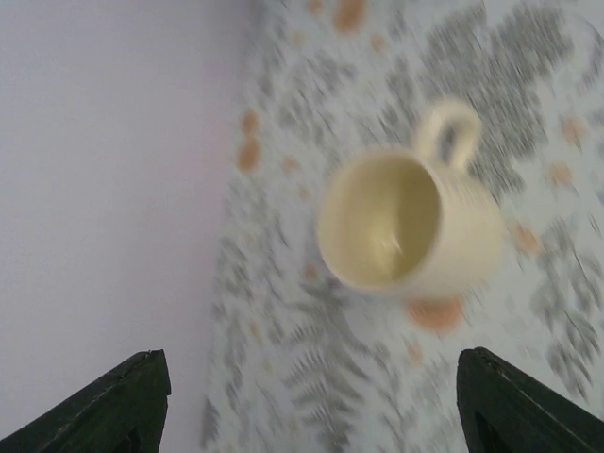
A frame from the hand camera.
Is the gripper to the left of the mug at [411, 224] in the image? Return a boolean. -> true
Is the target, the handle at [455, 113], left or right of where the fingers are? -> right
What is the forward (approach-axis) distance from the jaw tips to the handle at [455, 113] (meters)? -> 0.18 m
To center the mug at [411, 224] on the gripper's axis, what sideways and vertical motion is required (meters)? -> right 0.08 m / down 0.06 m
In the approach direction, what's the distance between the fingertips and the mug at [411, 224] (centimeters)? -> 22 cm
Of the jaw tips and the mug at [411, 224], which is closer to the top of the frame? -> the mug at [411, 224]
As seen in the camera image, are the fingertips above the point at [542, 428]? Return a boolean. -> true
